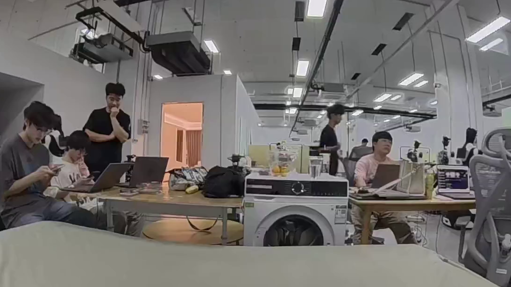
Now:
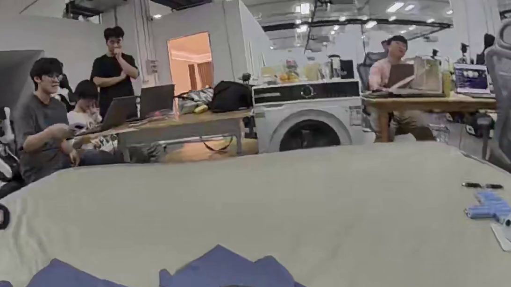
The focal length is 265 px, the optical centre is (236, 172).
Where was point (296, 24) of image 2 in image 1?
[286, 106]
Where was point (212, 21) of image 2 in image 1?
[208, 93]
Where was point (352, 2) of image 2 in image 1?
[342, 90]
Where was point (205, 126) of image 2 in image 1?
[194, 208]
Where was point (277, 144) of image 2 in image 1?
[262, 235]
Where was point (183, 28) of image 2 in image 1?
[180, 94]
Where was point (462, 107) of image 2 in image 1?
[442, 207]
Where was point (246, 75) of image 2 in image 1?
[236, 157]
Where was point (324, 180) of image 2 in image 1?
[311, 285]
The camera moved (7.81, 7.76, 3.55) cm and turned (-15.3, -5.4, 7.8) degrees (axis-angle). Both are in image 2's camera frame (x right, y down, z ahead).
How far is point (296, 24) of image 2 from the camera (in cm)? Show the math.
Match in image 1: (286, 106)
Lens distortion: too large to triangulate
Depth ~ 737.6 cm
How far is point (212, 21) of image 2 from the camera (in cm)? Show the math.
Match in image 1: (208, 93)
Lens distortion: too large to triangulate
Depth ~ 571.0 cm
